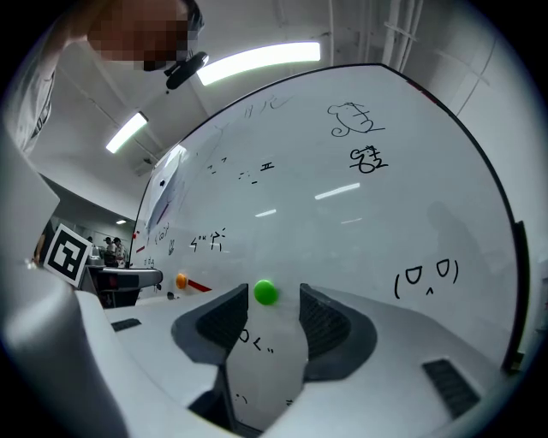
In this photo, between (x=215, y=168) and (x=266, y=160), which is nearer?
(x=266, y=160)

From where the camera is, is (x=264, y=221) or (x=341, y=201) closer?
(x=341, y=201)

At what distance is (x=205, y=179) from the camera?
26.8 centimetres

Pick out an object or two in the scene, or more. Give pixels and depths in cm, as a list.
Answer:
- green magnet (265,292): 13.7 cm
- orange magnet (180,281): 20.0 cm

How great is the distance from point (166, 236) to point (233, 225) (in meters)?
0.235

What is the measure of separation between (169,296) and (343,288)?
1.082 feet

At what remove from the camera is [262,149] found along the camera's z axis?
0.726ft

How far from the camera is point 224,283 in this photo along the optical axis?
0.555 feet

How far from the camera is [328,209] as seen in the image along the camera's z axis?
14.4 cm

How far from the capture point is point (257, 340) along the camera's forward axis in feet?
0.415

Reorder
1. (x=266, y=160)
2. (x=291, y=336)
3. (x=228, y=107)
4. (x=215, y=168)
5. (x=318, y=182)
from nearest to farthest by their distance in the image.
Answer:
(x=291, y=336)
(x=318, y=182)
(x=266, y=160)
(x=215, y=168)
(x=228, y=107)

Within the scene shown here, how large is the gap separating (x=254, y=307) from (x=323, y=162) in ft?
0.690

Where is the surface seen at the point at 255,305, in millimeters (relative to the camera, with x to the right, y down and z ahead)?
(-22, 107, 142)

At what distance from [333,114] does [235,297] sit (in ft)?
0.984

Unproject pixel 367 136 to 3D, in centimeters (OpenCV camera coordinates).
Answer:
(14.0, -12.4, 14.8)

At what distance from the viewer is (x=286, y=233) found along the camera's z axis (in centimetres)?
15.6

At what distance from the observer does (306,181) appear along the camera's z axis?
16.5 cm

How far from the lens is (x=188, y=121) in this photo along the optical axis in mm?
1755
